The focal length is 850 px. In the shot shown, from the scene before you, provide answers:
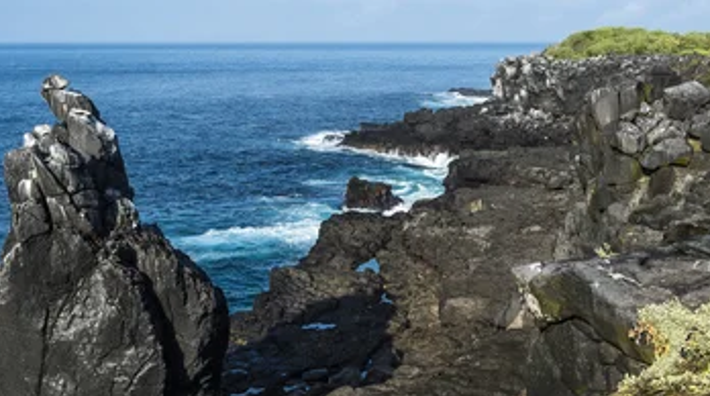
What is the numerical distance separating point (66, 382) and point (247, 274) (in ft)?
77.2

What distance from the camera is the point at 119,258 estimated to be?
1946 centimetres

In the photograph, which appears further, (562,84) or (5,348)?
(562,84)

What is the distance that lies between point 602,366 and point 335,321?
14.8 meters

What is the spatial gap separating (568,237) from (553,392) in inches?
614

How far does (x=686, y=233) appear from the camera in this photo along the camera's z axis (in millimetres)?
23880

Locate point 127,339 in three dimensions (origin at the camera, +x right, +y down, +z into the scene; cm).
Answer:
(-520, 324, 1908)

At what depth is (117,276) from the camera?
751 inches

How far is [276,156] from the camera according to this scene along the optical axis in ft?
254

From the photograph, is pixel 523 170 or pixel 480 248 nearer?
pixel 480 248

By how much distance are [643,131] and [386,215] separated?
21.9 metres

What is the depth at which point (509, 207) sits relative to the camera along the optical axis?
44.3m

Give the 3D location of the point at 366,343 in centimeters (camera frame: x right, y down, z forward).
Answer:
(37, 508, 2970)

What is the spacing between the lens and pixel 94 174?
66.4 feet

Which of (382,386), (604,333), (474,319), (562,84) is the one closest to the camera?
(604,333)

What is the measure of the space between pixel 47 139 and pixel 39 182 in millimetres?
1190

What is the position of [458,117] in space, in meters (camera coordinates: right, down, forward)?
(9.47, -7.47, 80.27)

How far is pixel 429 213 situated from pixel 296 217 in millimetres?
13024

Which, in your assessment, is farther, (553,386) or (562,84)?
(562,84)

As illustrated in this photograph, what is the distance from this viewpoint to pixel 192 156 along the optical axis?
78.0 metres

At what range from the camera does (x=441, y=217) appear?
42544 mm

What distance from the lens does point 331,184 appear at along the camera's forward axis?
64053mm

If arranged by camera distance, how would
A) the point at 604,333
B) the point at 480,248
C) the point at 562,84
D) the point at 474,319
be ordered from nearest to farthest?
the point at 604,333 < the point at 474,319 < the point at 480,248 < the point at 562,84
